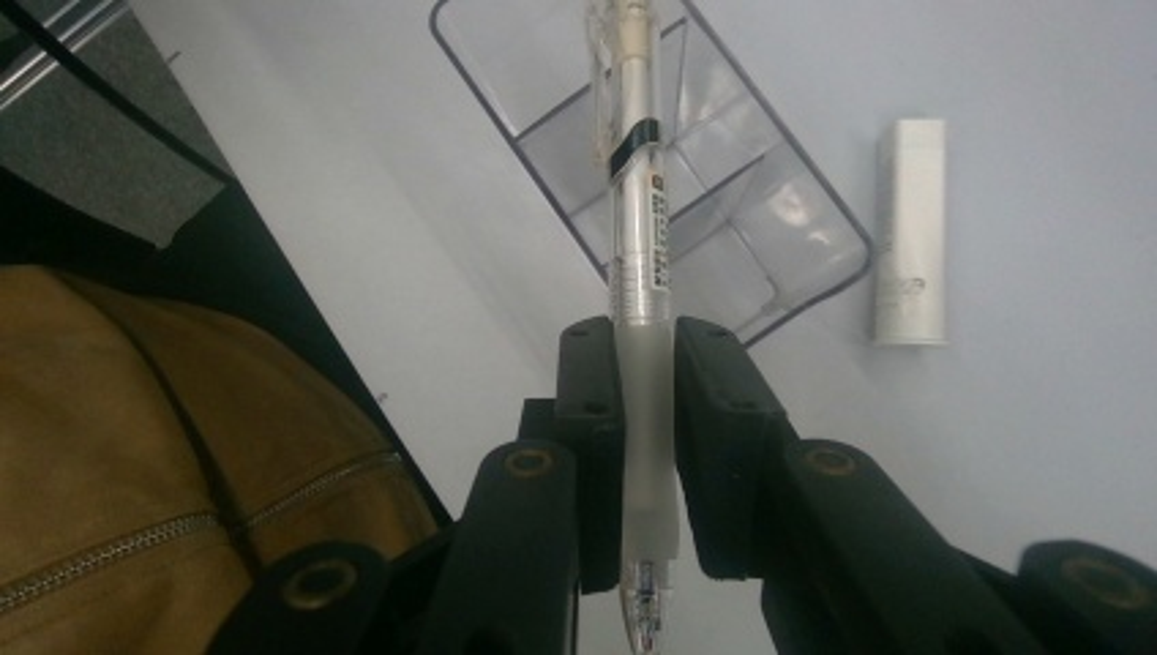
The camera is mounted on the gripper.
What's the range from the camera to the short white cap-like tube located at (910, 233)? Its depth is about 22.4 cm.
